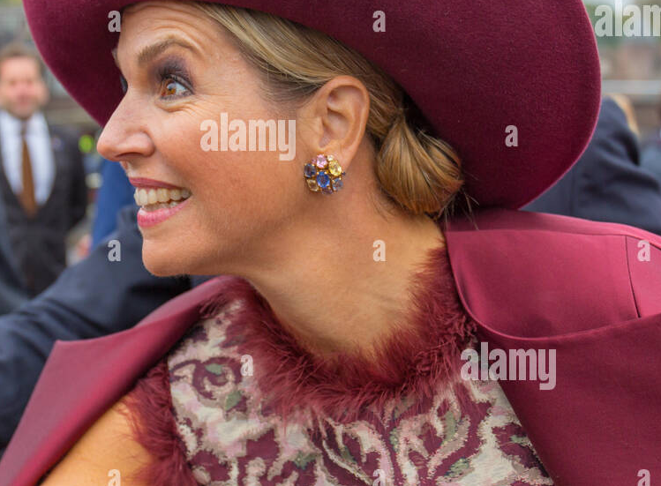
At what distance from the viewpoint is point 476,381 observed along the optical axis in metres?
1.72

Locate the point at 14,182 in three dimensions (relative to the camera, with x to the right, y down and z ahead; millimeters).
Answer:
(-2210, -422, 7056)

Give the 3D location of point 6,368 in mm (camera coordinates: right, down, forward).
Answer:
(-722, 281, 2269)

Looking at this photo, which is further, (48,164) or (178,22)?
(48,164)

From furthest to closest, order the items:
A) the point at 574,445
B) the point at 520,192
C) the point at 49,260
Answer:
the point at 49,260 → the point at 520,192 → the point at 574,445

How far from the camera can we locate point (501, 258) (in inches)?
68.6

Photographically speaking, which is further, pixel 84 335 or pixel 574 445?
pixel 84 335

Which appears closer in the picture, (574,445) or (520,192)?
(574,445)

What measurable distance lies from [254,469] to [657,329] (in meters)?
0.72

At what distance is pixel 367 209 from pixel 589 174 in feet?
2.67

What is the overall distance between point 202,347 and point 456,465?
0.52 metres

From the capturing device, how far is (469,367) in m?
1.72

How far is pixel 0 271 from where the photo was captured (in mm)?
3860

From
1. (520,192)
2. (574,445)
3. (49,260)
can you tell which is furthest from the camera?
(49,260)

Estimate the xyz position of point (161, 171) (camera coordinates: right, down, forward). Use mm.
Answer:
(-270, -114, 1632)

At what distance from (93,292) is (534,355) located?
101 centimetres

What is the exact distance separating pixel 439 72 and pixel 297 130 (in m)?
0.25

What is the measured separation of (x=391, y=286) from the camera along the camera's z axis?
1.78 meters

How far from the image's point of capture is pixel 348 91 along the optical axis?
1.70 metres

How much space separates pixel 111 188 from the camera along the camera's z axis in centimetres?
500

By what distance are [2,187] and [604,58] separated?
25.3 metres

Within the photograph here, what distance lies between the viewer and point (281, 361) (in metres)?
1.84

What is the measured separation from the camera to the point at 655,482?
155 cm
